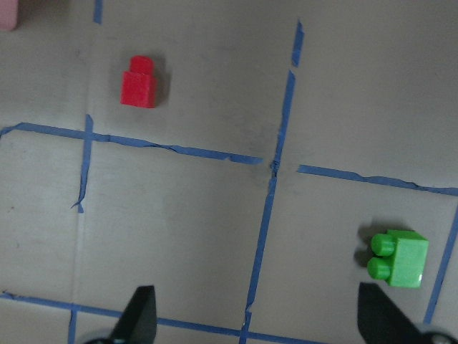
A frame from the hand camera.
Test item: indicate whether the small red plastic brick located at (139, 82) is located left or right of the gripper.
Left
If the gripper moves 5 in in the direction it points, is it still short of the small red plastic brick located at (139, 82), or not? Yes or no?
Yes
